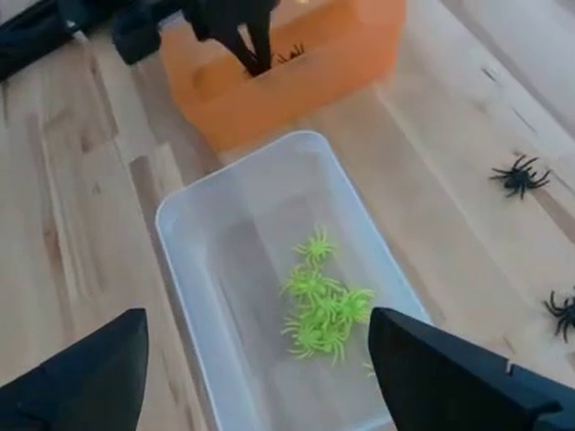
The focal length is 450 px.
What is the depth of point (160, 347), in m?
0.349
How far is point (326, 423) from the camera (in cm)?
29.0
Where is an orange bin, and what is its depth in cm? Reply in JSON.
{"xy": [237, 106], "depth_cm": 35.3}
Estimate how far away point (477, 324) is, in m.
0.282
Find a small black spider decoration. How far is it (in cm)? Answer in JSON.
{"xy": [517, 178], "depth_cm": 30.6}
